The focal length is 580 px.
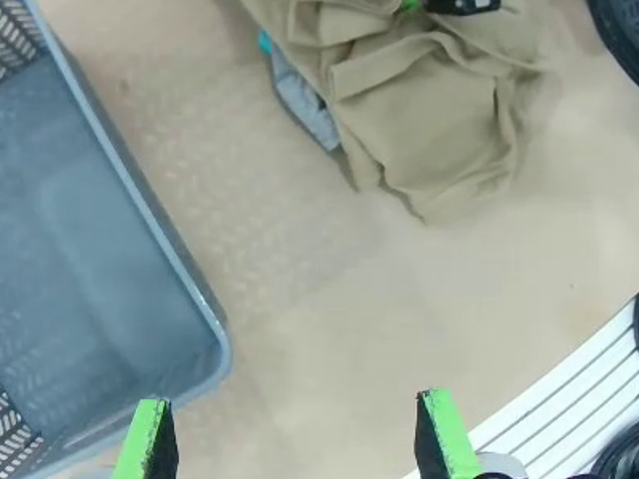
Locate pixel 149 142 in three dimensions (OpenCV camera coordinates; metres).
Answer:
(-0.137, -0.077, 0.450)

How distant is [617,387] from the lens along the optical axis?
637 millimetres

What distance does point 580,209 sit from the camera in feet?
1.580

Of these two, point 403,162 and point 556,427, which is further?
point 556,427

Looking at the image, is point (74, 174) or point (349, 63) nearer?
point (349, 63)

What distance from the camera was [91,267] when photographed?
1.452 feet

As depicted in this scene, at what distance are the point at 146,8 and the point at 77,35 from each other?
0.211 ft

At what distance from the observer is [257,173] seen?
45.8 cm

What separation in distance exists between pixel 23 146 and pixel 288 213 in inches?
9.04

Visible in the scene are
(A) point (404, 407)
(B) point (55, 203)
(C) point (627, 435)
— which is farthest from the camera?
(C) point (627, 435)

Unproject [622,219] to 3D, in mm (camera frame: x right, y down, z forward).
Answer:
(279, -14, 486)

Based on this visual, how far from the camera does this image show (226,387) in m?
0.458

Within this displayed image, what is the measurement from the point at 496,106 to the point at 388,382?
24.0 cm

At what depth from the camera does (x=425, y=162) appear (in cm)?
44.8

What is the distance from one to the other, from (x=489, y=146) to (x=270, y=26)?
0.201 m

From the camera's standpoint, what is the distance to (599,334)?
0.633m

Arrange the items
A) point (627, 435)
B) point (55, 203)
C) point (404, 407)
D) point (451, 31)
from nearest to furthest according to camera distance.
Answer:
point (451, 31) → point (55, 203) → point (404, 407) → point (627, 435)

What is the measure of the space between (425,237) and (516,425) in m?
0.304

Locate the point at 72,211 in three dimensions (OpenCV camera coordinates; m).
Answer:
(-0.199, -0.021, 0.441)

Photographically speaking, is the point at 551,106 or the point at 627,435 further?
the point at 627,435

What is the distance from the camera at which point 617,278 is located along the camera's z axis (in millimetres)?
486

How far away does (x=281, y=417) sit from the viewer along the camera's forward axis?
0.462 meters

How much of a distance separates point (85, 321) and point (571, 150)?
439mm
